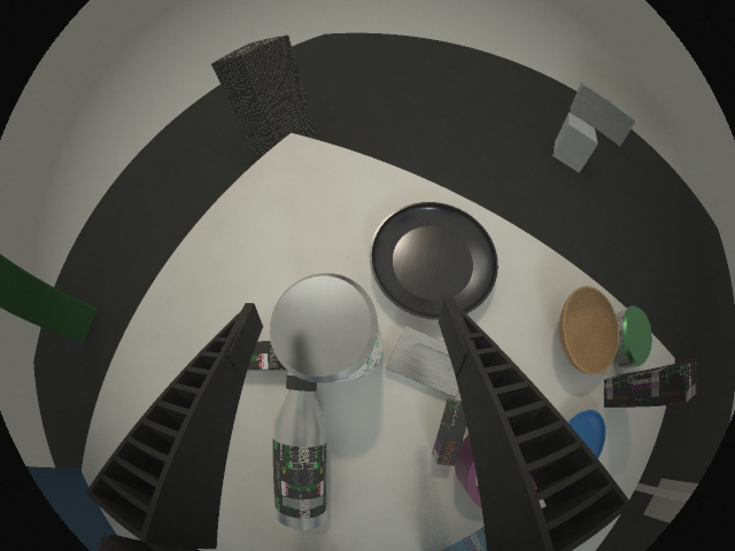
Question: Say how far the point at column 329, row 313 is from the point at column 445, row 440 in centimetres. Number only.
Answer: 15

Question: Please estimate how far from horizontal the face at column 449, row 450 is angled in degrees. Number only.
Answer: 1

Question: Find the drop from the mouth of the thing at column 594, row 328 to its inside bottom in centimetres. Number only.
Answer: 3

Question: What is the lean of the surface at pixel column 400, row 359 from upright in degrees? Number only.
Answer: 90

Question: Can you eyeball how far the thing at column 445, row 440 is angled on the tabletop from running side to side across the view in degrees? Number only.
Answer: 75

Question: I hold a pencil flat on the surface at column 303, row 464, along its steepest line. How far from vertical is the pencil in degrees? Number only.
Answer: 62

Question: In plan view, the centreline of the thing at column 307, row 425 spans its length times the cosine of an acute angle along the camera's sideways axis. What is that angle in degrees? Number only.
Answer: 89

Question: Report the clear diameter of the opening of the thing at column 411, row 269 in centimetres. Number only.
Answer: 14

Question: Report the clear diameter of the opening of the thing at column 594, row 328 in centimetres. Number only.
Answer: 10

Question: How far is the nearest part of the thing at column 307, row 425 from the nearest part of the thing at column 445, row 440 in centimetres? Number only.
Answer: 10

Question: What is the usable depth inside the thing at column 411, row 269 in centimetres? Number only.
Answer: 2

